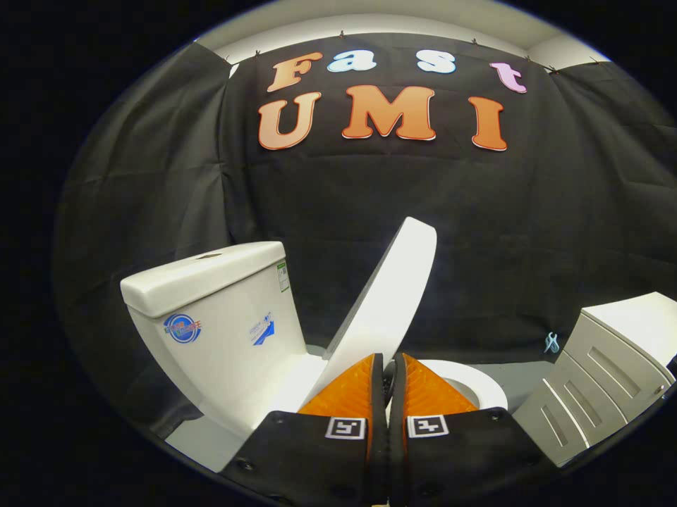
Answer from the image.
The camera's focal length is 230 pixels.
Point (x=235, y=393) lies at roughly 30.3 cm from the camera.
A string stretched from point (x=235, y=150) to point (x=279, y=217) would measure 55.3 cm.
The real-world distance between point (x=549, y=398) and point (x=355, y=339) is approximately 66.6 cm.
